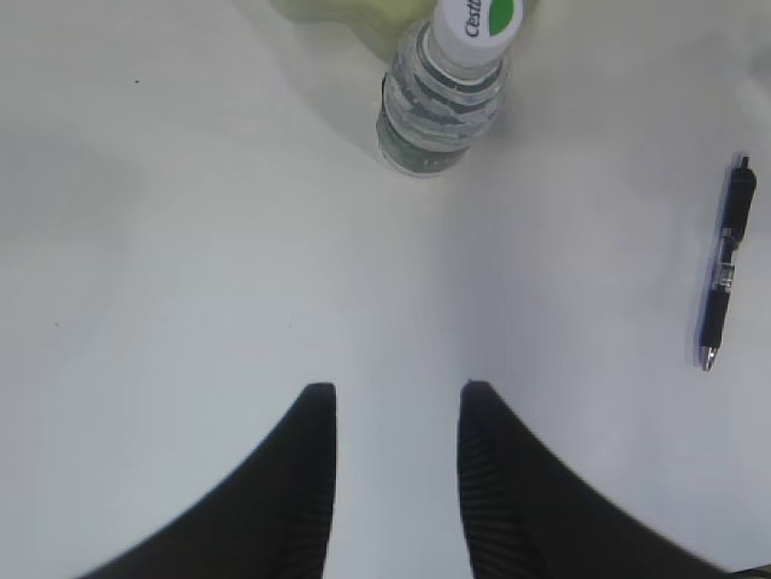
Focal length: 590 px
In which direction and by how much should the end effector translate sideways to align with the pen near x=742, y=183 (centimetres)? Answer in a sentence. Relative to the jaws, the side-to-side position of the pen near x=742, y=183 is 23.7 centimetres right.
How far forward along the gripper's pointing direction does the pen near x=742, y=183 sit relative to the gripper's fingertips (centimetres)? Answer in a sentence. The pen near x=742, y=183 lies ahead of the gripper tips, along the gripper axis, by 30.1 centimetres.
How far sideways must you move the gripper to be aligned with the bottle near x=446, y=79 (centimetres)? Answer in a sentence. I need to move sideways to line up with the bottle near x=446, y=79, and the move is 2.2 centimetres right.
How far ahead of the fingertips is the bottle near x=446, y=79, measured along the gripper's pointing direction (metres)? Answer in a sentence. Along the gripper's pointing direction, the bottle near x=446, y=79 lies ahead of the fingertips by 0.168 metres.
